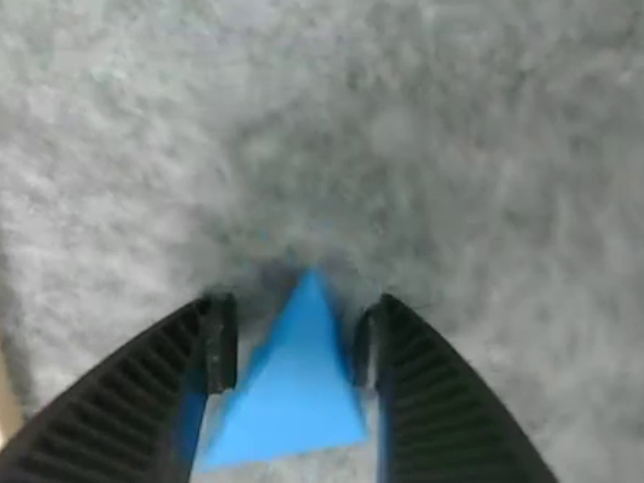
Q: Please give distance of point column 418, row 9 from the small blue triangle at pixel column 293, row 382.
A: 3 inches
Q: Is point column 418, row 9 at a shallower depth than point column 241, row 443?
A: Yes
Q: Where along the depth axis is the small blue triangle at pixel column 293, row 382, counting from the camera?
A: 5 inches
Q: Estimate the camera's range to point column 234, row 400.
A: 5 inches
